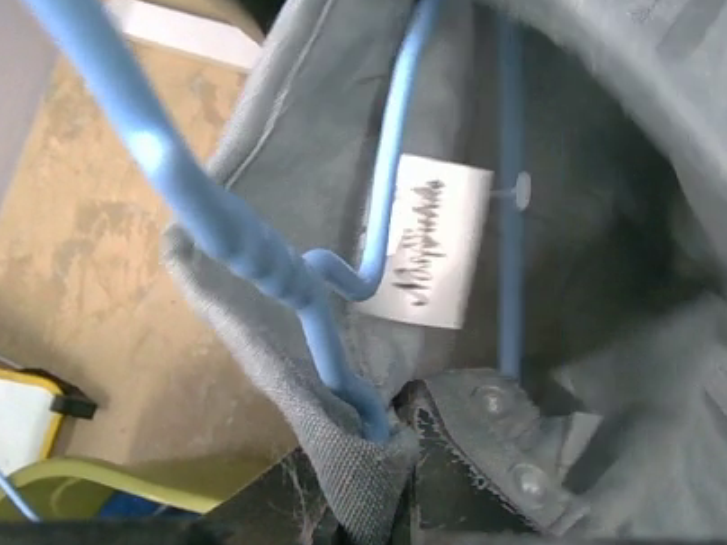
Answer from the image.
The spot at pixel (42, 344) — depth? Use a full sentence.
From the lens, the spot at pixel (42, 344) is about 59.0 cm away.

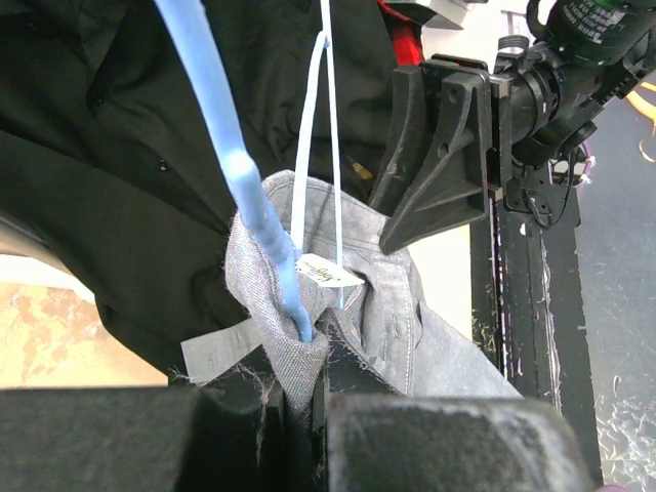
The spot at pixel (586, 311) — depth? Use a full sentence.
From the lens, the spot at pixel (586, 311) is about 52.3 cm away.

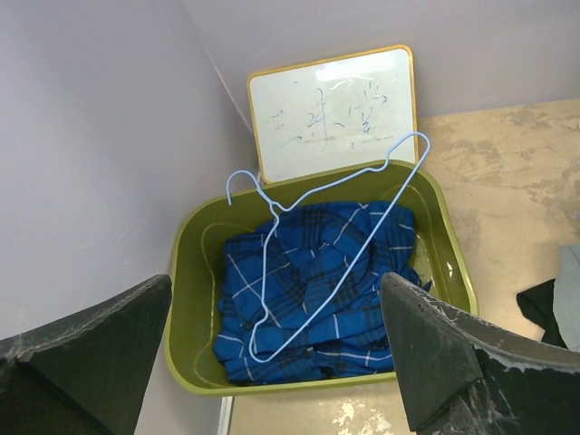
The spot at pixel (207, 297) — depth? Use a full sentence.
From the lens, the spot at pixel (207, 297) is about 56.4 cm away.

